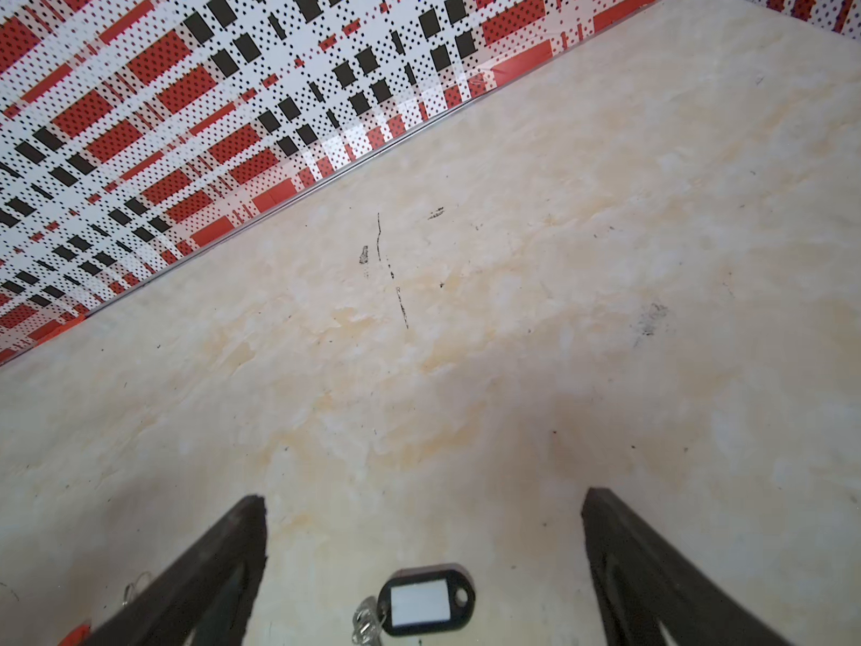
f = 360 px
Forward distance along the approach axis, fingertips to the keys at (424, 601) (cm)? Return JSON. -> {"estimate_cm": 3.5}
